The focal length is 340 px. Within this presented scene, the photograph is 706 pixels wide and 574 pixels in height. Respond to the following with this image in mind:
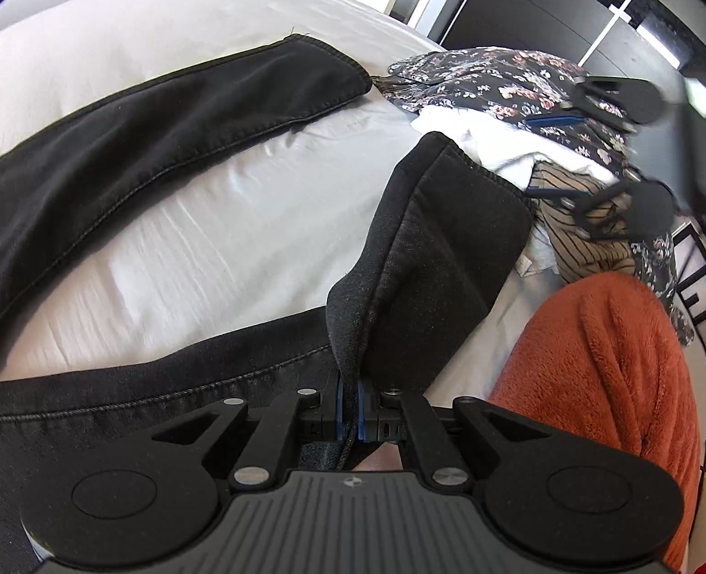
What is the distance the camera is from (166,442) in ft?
0.21

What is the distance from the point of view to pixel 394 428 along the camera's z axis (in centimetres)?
9.5

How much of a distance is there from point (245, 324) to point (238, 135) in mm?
157

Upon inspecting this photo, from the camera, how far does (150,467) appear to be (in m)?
0.05

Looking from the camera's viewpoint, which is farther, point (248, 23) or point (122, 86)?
point (248, 23)

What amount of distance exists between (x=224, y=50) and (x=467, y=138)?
325mm

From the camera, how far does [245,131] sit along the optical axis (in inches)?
9.60

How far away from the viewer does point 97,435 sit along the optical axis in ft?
0.38

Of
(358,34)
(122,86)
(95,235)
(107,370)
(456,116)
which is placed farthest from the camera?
(358,34)

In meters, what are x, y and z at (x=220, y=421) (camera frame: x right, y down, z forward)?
(-0.034, 0.035, 0.077)

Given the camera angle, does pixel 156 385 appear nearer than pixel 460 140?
Yes

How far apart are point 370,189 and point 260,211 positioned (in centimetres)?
9.5

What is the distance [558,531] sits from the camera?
3.7cm

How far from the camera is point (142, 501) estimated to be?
43 mm

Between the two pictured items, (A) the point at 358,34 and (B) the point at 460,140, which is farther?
(A) the point at 358,34

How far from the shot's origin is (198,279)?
0.18 meters

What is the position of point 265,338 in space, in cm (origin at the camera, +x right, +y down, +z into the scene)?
(-4.7, 2.8, 17.7)

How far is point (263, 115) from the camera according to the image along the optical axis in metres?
0.26

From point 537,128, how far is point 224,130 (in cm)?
30.4

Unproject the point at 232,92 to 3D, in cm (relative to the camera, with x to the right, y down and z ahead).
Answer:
(-11.0, -18.0, 25.8)

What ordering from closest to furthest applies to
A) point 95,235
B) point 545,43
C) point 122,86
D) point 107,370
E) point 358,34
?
point 107,370, point 95,235, point 122,86, point 358,34, point 545,43

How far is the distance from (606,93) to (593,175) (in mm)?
95

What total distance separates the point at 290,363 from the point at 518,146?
313 millimetres
